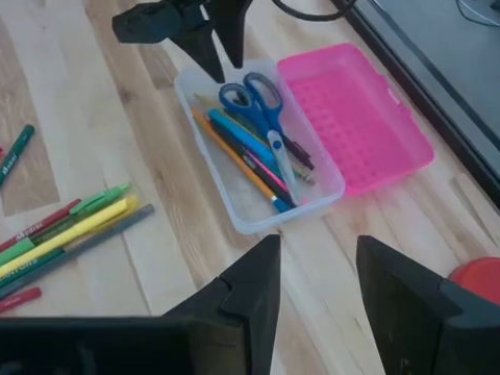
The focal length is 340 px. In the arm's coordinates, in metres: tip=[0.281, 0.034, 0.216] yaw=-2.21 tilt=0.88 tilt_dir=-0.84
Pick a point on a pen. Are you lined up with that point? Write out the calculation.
Pen: at (26, 134)
Spot straight below the gripper: (237, 327)
Gap right in the image ≈ -0.234 m
Gap up in the image ≈ 0.180 m
Image right, in the arm's axes = (cos(yaw), sin(yaw)) = (cos(-2.21), sin(-2.21)) = (-0.597, -0.803)
Image up, in the arm's axes = (-sin(yaw), cos(yaw)) = (0.803, -0.597)
Move = gap right · image right + gap up · image up = -0.234 · (-0.597, -0.803) + 0.180 · (0.803, -0.597) = (0.284, 0.080) m
Target = tip + move = (0.281, 0.034) + (0.284, 0.080) = (0.565, 0.114) m
Length of the move = √(0.284² + 0.080²) = 0.295 m
Lined up (within 0.02 m)? 0.295 ≥ 0.02, so no
